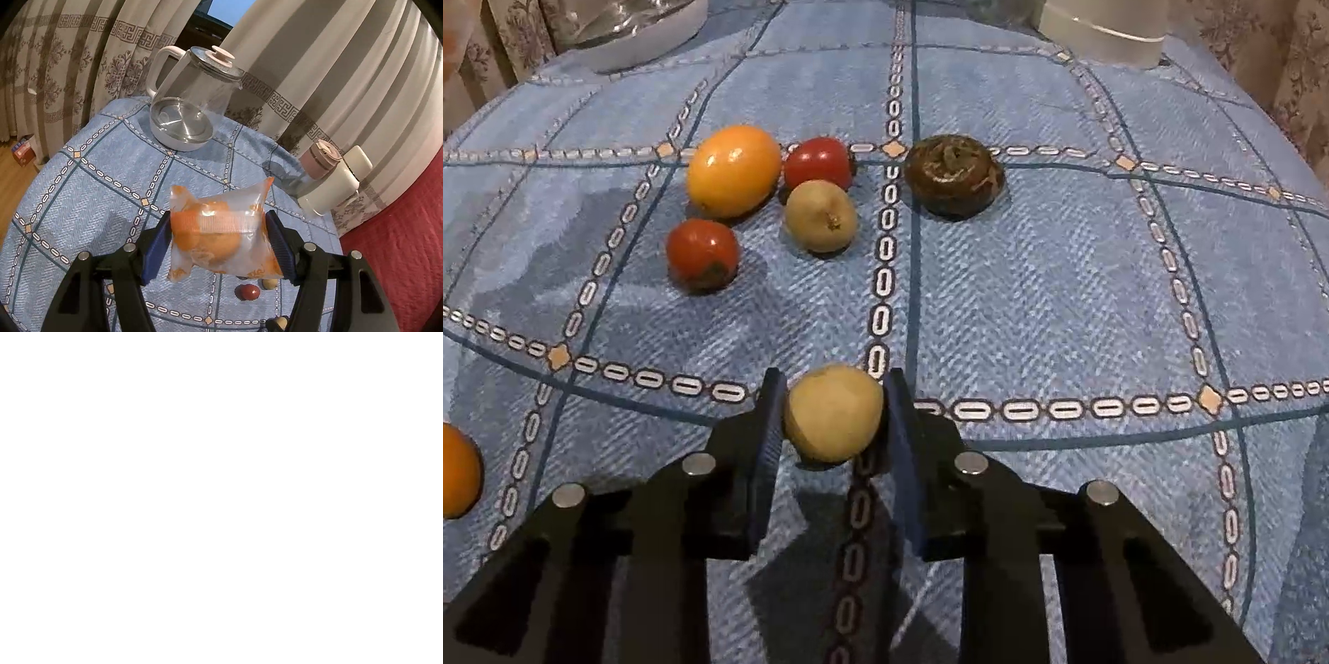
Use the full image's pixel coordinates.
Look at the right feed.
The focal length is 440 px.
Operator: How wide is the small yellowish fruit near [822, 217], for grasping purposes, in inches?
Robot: 1.1 in
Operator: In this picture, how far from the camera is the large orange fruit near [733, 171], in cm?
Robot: 17.3 cm
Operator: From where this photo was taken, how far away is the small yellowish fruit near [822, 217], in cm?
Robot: 15.9 cm
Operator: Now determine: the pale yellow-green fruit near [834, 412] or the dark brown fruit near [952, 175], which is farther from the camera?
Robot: the dark brown fruit
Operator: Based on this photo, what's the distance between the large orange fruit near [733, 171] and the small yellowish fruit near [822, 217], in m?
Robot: 0.045 m
